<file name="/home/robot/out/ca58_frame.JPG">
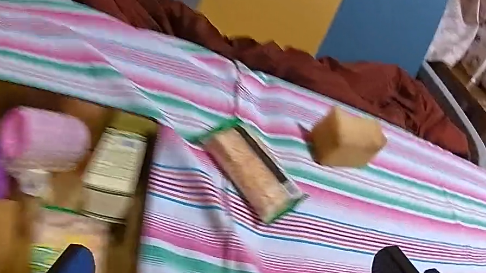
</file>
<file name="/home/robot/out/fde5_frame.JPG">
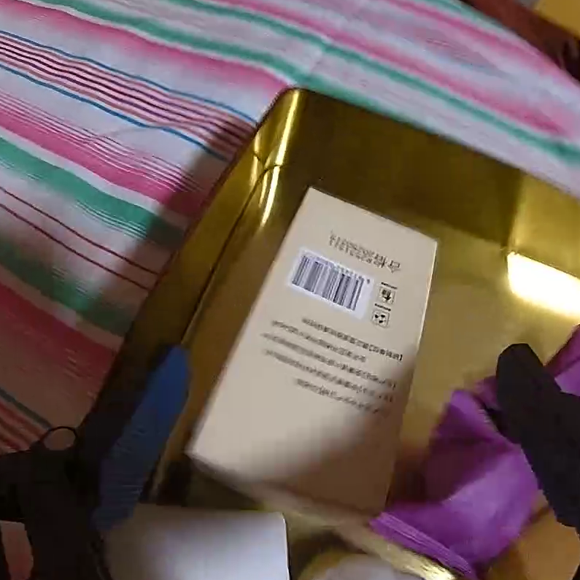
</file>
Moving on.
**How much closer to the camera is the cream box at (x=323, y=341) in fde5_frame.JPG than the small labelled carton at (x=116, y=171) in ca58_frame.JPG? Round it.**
9 cm

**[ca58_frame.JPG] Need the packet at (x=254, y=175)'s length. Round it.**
10 cm

